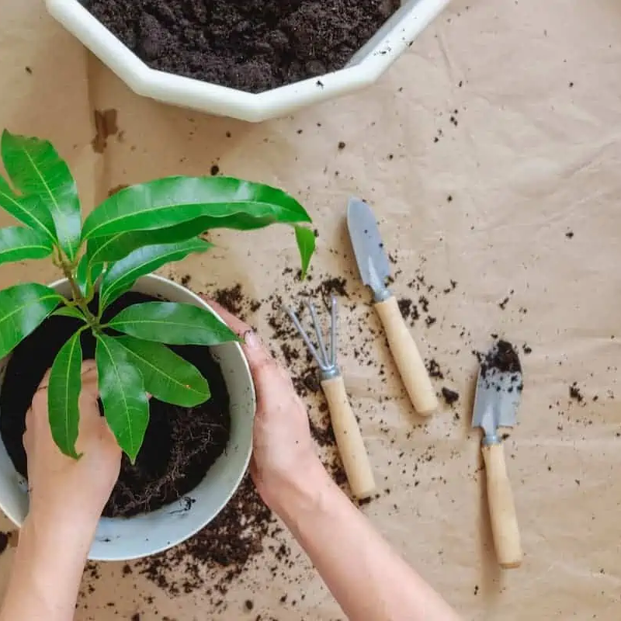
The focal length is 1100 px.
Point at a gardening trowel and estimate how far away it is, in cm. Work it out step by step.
Location: (494, 417)
Edge pixels: (496, 345), (503, 568)
Size in pixels = sqrt((503 - 496)^2 + (568 - 345)^2) = 223 px
Actual size ≈ 19.7 cm
Distance = focal length * actual size / size in pixels = 1100 * 19.7 / 223 = 97.2 cm
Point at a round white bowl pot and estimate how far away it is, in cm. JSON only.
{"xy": [145, 523], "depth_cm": 85.9}
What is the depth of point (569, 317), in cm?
99.0
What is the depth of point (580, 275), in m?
0.991
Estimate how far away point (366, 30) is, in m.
0.891
